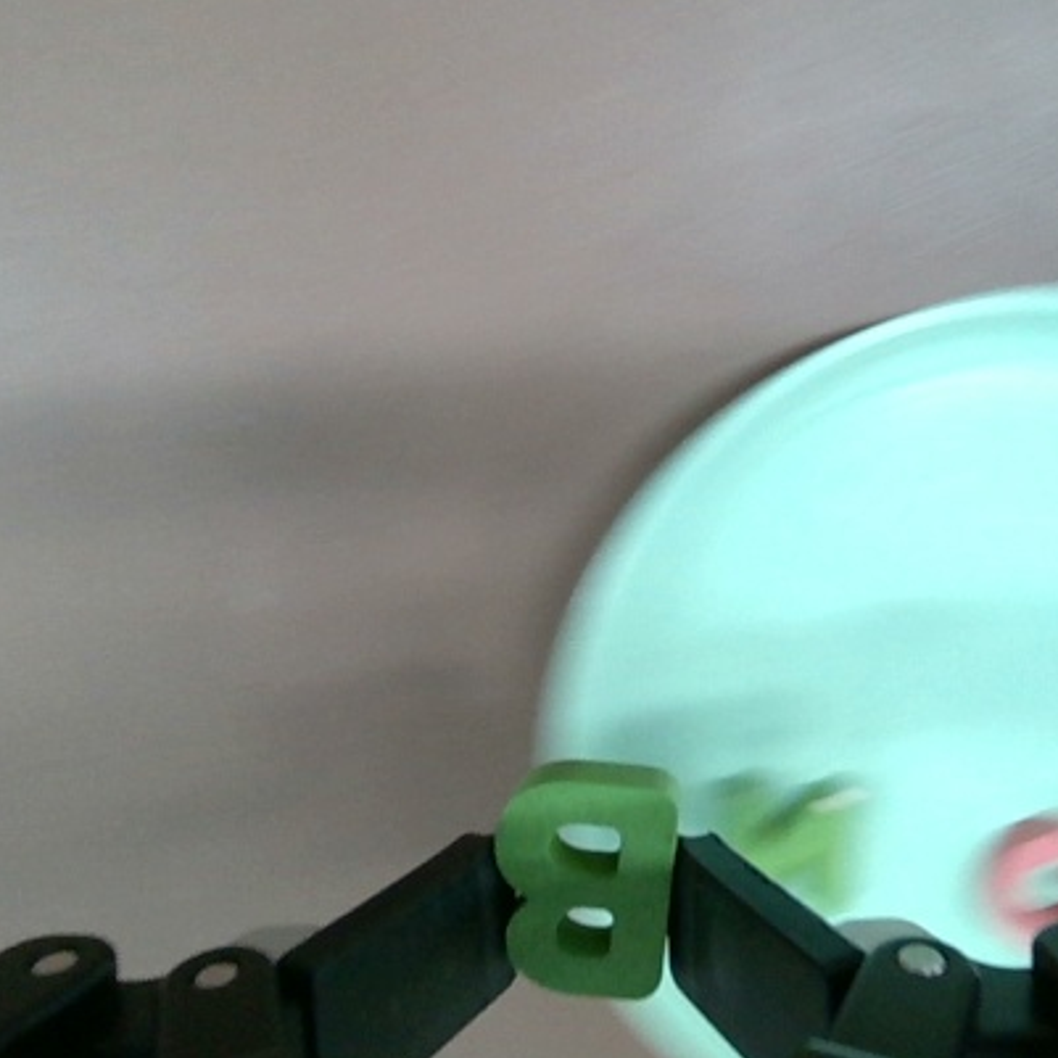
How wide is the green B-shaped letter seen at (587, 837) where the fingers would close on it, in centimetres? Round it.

Around 2 centimetres, I'd say.

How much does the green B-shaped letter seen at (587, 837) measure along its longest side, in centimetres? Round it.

I make the green B-shaped letter seen at (587, 837) about 3 centimetres.

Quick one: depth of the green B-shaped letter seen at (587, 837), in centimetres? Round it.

I'd say 14 centimetres.

